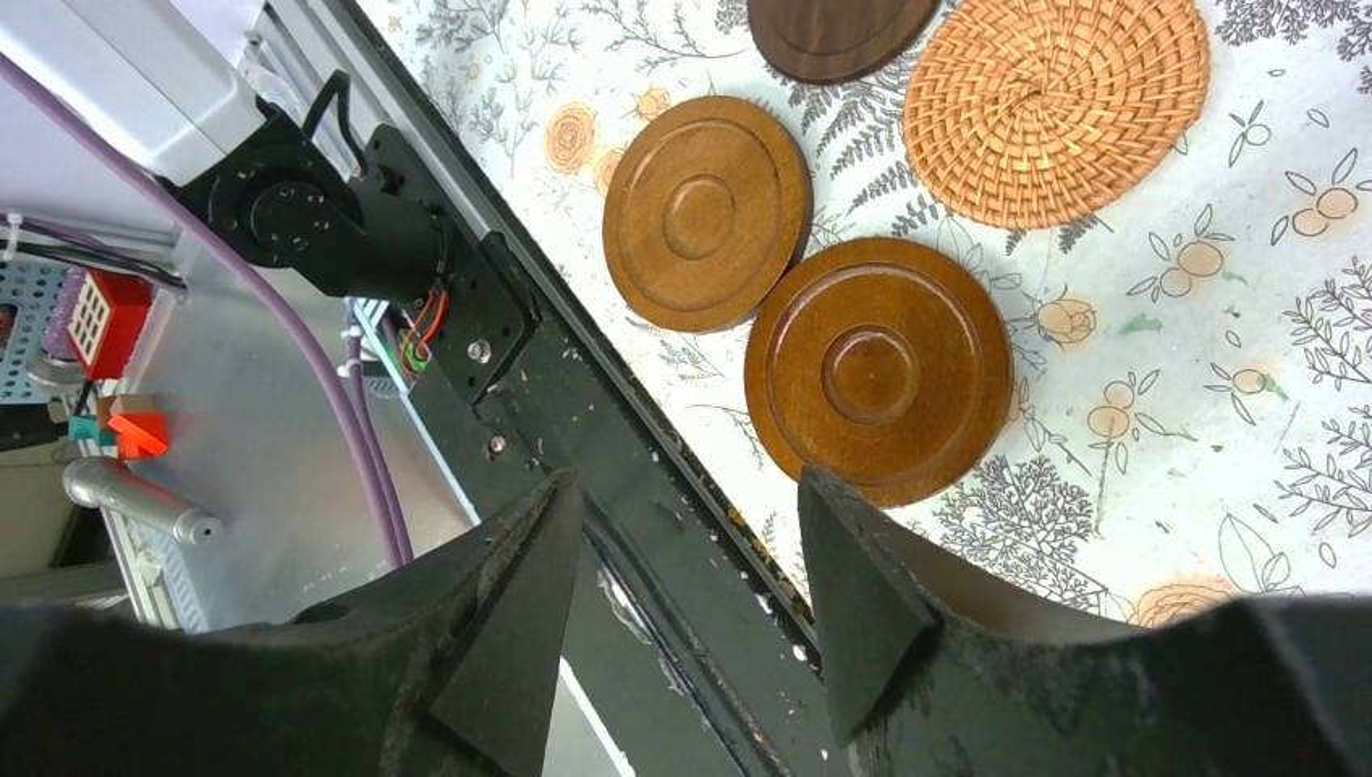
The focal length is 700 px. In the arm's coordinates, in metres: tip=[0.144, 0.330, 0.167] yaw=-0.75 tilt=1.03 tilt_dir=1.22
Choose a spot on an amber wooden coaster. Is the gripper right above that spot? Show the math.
Amber wooden coaster: pixel (879, 371)
Where the gripper would land: (902, 453)
Gap right in the image ≈ -0.009 m
Gap up in the image ≈ 0.032 m
Image right, in the arm's axes = (cos(yaw), sin(yaw)) = (cos(-0.75), sin(-0.75)) = (0.732, -0.682)
Image up, in the arm's axes = (-sin(yaw), cos(yaw)) = (0.682, 0.732)
Move = gap right * image right + gap up * image up = -0.009 * (0.732, -0.682) + 0.032 * (0.682, 0.732) = (0.015, 0.030) m
New position = tip + move = (0.144, 0.330) + (0.015, 0.030) = (0.159, 0.360) m
Distance to move = sqrt(0.015^2 + 0.030^2) = 0.034 m
Lined up (within 0.02 m)? 0.034 >= 0.02, so no
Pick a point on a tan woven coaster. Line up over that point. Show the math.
Tan woven coaster: pixel (1055, 97)
Where the gripper would land: (902, 453)
Gap right in the image ≈ 0.058 m
Gap up in the image ≈ 0.129 m
Image right, in the arm's axes = (cos(yaw), sin(yaw)) = (cos(-0.75), sin(-0.75)) = (0.732, -0.682)
Image up, in the arm's axes = (-sin(yaw), cos(yaw)) = (0.682, 0.732)
Move = gap right * image right + gap up * image up = 0.058 * (0.732, -0.682) + 0.129 * (0.682, 0.732) = (0.130, 0.055) m
New position = tip + move = (0.144, 0.330) + (0.130, 0.055) = (0.274, 0.385) m
Distance to move = sqrt(0.130^2 + 0.055^2) = 0.141 m
Lined up to begin with (within 0.02 m)? 0.141 >= 0.02, so no
